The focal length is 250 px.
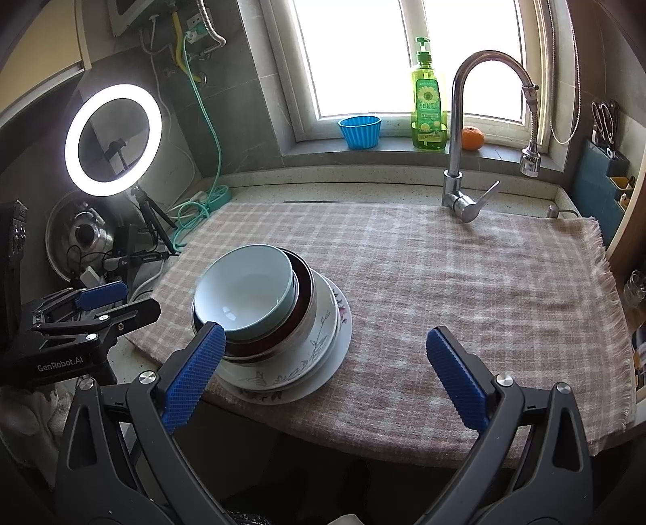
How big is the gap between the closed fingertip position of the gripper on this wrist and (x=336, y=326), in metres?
0.149

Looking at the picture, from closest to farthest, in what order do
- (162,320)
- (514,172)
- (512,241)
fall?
(512,241) < (162,320) < (514,172)

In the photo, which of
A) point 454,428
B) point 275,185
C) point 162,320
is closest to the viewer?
point 454,428

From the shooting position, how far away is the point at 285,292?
21.7cm

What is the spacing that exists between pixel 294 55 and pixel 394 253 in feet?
1.991

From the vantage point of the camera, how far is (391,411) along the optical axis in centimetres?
22.9

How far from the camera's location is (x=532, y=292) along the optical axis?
0.274m

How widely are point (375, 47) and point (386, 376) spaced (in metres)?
0.734

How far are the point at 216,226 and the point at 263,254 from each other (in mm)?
356

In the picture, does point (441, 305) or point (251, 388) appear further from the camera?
point (441, 305)

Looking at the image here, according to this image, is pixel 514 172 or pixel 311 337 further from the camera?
pixel 514 172

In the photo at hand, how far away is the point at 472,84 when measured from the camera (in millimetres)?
482

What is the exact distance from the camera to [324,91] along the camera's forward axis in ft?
2.045

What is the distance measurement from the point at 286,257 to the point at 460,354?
19.1 cm

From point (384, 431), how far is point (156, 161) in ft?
2.829

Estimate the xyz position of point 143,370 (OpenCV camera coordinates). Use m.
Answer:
(-0.338, 0.216, 0.336)

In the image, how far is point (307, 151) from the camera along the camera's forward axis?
0.649 metres

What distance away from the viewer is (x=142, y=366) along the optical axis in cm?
34.2

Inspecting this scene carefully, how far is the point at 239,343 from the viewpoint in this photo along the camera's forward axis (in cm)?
20.9

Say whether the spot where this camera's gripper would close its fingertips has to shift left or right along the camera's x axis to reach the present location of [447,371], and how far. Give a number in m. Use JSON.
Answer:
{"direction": "right", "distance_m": 0.052}

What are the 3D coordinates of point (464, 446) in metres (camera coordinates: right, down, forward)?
(0.153, 0.207, 0.177)

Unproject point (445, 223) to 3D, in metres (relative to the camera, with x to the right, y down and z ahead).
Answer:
(0.224, -0.058, 0.415)

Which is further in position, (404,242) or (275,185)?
(275,185)

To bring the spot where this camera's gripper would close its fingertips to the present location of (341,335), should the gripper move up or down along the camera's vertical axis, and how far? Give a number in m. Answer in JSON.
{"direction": "down", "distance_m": 0.057}

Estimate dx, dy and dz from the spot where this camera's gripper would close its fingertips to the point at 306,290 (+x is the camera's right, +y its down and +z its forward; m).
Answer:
(-0.018, -0.002, 0.112)

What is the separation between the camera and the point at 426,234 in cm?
40.6

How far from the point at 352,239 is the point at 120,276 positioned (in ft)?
1.762
